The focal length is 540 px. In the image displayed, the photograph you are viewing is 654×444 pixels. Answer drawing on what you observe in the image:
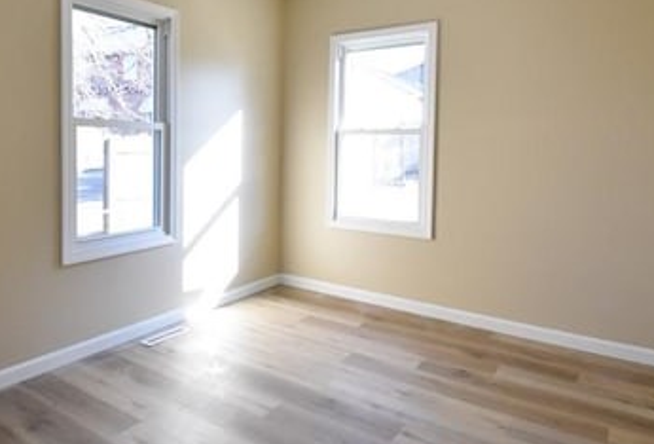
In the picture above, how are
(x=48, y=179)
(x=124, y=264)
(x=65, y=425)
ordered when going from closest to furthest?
(x=65, y=425), (x=48, y=179), (x=124, y=264)

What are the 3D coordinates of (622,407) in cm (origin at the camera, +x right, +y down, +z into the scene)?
(139, 88, 282)

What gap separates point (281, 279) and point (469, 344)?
1.80 metres

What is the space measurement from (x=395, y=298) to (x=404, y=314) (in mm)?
149

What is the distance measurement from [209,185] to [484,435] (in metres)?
2.41

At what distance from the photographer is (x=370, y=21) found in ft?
13.5

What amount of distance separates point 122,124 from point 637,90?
9.76 ft

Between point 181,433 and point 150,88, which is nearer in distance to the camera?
point 181,433

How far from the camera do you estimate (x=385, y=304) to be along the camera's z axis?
13.9ft

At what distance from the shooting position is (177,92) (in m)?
3.45

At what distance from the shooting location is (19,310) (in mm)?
2610

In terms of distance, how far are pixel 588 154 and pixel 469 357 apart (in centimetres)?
141

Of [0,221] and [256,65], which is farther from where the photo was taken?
[256,65]

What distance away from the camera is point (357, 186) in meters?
4.42

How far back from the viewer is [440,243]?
399 cm

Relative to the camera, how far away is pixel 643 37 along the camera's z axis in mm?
3285

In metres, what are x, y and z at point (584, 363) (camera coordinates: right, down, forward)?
(1.45, 0.81, 3.36)

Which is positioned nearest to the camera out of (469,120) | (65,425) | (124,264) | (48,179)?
(65,425)

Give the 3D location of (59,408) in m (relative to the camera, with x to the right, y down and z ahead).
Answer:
(-1.25, 0.87, 2.37)

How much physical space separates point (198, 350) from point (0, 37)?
6.55 feet

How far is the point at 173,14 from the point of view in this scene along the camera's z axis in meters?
3.35

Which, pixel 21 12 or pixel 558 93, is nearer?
pixel 21 12

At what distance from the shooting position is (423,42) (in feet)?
13.0
